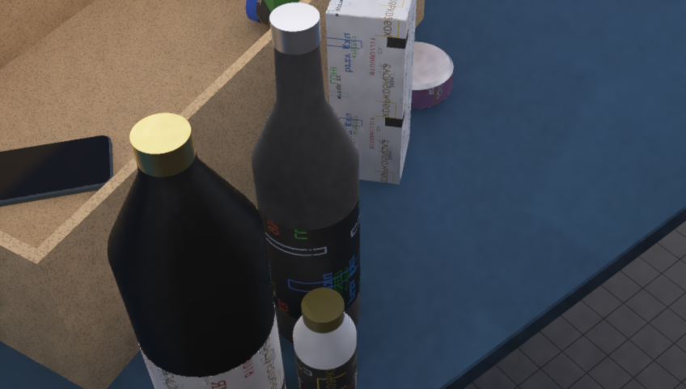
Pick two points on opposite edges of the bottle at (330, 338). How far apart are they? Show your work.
Physical size: about 4.5 cm
Edge pixels: (293, 338), (355, 338)
Apparent size = 355 - 293 = 62 px
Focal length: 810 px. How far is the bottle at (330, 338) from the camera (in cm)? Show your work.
Depth = focal length * physical size / apparent size = 810 * 4.5 / 62 = 58.8 cm
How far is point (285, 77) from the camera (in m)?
0.50
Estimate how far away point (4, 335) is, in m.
0.67
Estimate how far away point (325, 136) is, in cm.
53.1
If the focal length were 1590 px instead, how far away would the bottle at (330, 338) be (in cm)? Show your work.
Depth = focal length * physical size / apparent size = 1590 * 4.5 / 62 = 115.4 cm
